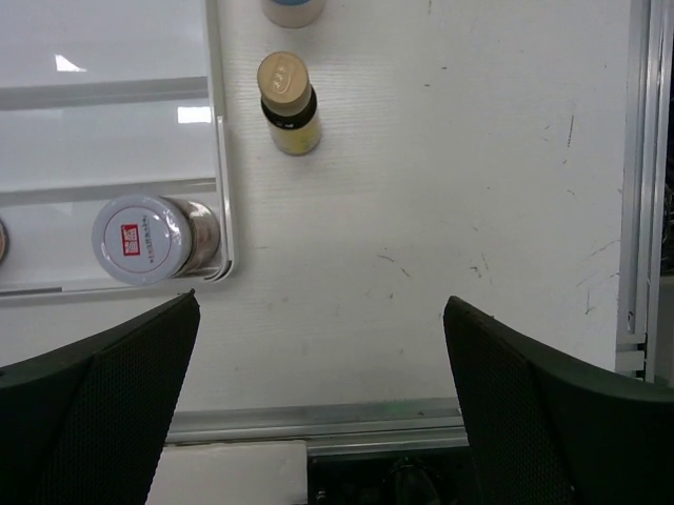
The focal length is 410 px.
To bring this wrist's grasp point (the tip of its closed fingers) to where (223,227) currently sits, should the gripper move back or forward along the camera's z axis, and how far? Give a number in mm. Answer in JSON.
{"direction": "forward", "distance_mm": 182}

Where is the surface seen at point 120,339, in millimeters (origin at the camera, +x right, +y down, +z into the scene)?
(-53, 20, 101)

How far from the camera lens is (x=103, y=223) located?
0.270 m

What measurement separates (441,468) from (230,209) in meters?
0.320

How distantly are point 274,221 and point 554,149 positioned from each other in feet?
0.888

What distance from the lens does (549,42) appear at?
1.223 feet

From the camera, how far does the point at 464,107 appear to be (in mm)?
376

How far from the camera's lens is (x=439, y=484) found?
383mm

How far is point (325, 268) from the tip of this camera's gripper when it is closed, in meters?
0.238

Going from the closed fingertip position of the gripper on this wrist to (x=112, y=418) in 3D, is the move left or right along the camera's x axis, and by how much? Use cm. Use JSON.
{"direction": "left", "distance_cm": 4.6}

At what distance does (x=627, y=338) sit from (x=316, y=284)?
32.6 centimetres

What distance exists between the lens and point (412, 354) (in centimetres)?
40.2

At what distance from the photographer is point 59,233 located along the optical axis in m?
0.364

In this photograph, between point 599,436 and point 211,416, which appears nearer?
point 599,436

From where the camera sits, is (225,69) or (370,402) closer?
(225,69)

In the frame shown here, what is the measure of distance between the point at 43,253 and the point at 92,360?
13.78 inches

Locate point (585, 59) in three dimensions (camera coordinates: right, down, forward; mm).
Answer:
(228, -184, 376)

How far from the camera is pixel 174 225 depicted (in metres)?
0.272

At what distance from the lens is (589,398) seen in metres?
0.064

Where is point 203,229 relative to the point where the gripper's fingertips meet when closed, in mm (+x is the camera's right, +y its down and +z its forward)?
(-98, -39, 171)

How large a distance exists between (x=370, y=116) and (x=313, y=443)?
0.319 m

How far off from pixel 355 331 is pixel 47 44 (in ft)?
1.207

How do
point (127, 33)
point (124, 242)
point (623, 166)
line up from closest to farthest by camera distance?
1. point (124, 242)
2. point (127, 33)
3. point (623, 166)

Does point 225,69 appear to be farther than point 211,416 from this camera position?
No

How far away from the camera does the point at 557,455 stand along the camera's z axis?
7.3 centimetres

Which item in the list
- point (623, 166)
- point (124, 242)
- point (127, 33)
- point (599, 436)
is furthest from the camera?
point (623, 166)

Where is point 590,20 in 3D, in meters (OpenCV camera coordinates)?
(0.231, -0.218, 0.372)
